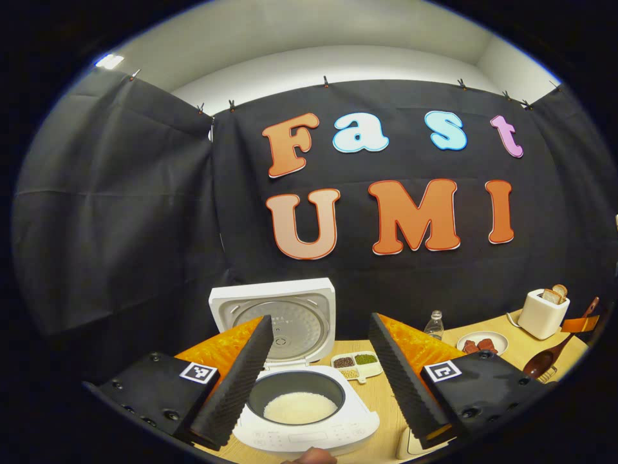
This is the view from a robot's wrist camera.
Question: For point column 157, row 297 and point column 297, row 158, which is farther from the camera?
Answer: Point column 297, row 158, by depth.

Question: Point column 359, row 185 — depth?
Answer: That's 78.3 centimetres.

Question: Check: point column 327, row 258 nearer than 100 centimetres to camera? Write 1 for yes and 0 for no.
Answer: 1

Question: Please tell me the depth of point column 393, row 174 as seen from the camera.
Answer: 73.5 centimetres, roughly.

